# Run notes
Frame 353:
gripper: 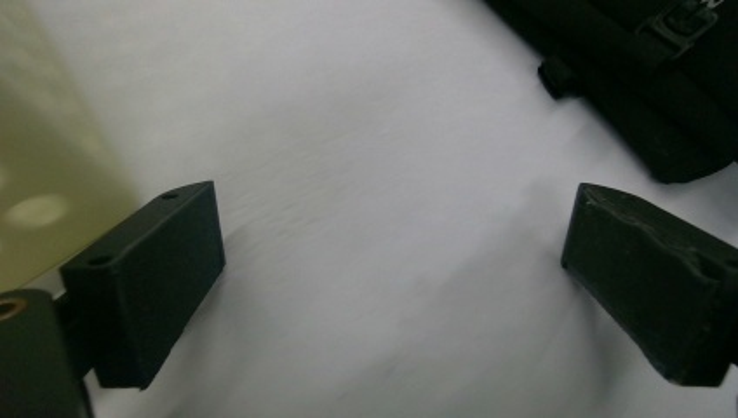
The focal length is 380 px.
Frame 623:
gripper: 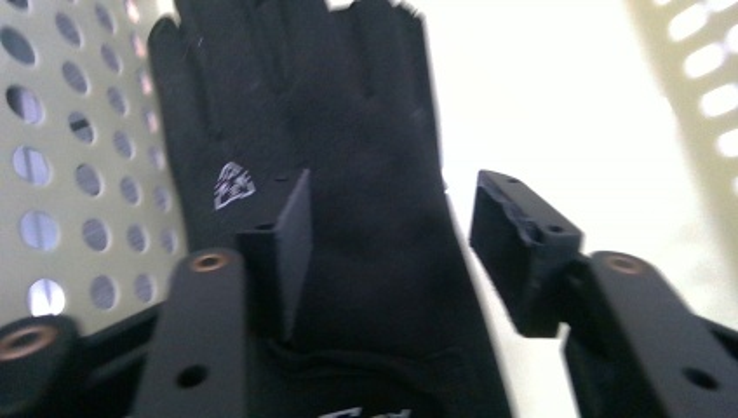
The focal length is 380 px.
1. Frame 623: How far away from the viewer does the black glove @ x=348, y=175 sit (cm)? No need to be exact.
about 12cm
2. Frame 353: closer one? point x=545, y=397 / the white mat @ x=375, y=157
point x=545, y=397
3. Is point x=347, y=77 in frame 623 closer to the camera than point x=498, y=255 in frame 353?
no
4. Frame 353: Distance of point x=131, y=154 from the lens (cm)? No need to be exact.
about 11cm
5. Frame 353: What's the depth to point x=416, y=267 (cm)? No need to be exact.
about 10cm
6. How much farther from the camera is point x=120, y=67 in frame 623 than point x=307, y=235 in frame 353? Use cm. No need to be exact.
2cm
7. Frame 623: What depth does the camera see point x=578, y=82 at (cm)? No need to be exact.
about 15cm
